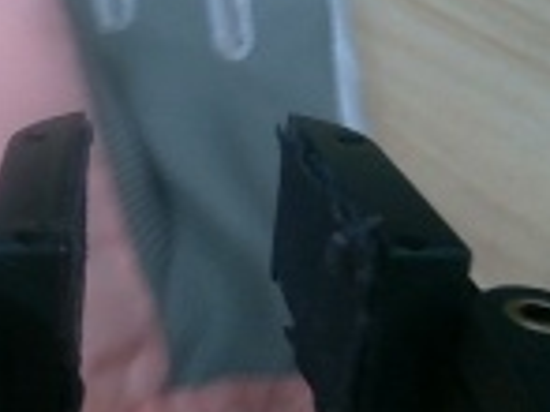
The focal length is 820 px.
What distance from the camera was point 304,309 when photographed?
3.79 inches

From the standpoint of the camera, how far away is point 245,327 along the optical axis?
12.9 centimetres

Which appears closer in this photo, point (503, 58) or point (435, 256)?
point (435, 256)

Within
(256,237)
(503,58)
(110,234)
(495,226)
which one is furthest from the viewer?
(503,58)

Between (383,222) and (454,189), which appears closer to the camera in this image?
(383,222)

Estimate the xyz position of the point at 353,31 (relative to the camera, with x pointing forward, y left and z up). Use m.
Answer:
(0.219, -0.020, 0.046)

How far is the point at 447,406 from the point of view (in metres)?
0.08

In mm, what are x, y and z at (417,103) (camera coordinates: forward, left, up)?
(211, -34, 26)

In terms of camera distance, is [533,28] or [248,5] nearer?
[248,5]

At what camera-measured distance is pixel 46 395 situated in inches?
2.97

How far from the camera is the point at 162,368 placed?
0.12 m

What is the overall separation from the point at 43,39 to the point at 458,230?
0.355ft

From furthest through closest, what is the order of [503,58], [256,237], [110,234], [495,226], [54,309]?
[503,58]
[495,226]
[256,237]
[110,234]
[54,309]

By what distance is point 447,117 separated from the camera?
8.26 inches

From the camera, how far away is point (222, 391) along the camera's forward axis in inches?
4.66

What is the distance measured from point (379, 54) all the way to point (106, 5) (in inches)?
2.80

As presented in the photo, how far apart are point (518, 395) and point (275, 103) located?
13.2 cm

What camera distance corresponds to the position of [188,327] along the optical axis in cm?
13.0

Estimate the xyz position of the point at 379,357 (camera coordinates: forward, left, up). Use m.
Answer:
(0.081, -0.009, -0.014)

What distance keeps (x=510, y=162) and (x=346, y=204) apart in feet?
0.43

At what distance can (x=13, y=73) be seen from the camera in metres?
0.12

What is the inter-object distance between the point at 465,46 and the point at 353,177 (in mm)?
142

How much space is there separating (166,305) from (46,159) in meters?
0.05
